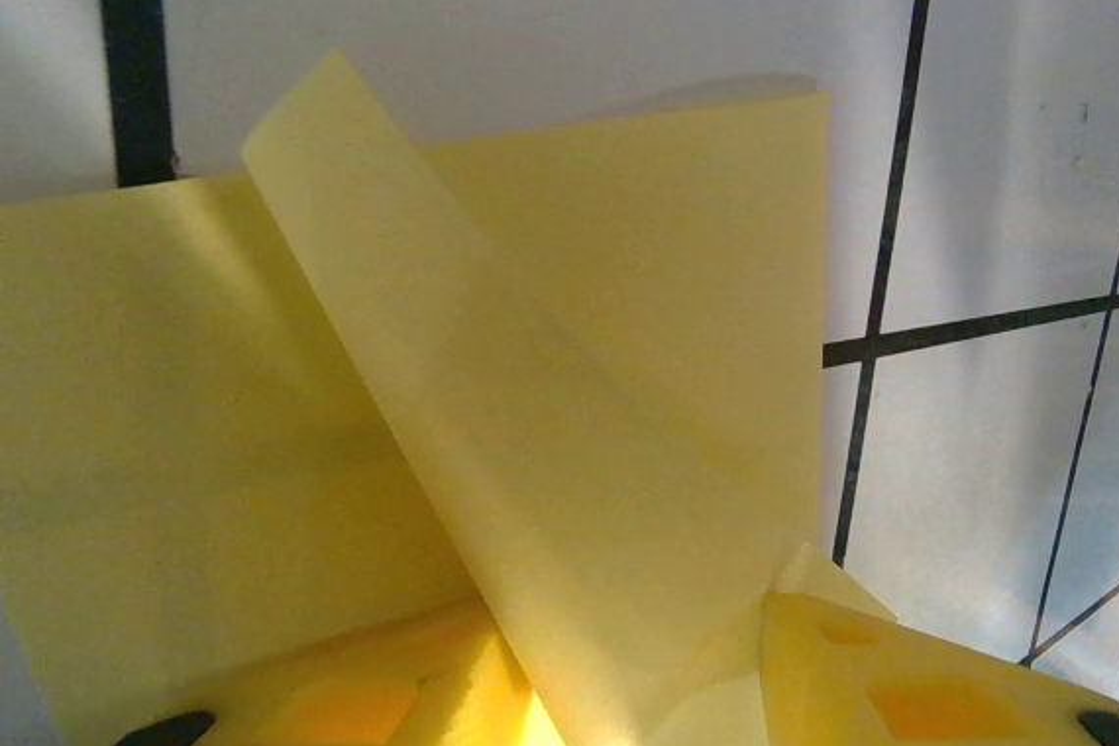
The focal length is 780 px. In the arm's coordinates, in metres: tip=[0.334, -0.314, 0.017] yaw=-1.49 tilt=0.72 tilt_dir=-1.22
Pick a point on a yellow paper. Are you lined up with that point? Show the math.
Yellow paper: at (216, 509)
Going straight down, the gripper lands at: (636, 628)
Offset right in the image: about -0.040 m
Offset up in the image: about 0.026 m
Image right, in the arm's axes = (cos(yaw), sin(yaw)) = (cos(-1.49), sin(-1.49)) = (0.081, -0.997)
Image up, in the arm's axes = (-sin(yaw), cos(yaw)) = (0.997, 0.081)
Move = offset right * image right + offset up * image up = -0.040 * (0.081, -0.997) + 0.026 * (0.997, 0.081) = (0.023, 0.042) m
Target = tip + move = (0.334, -0.314) + (0.023, 0.042) = (0.357, -0.272) m
Distance to move = sqrt(0.023^2 + 0.042^2) = 0.048 m
Lined up (within 0.02 m)? 0.048 >= 0.02, so no
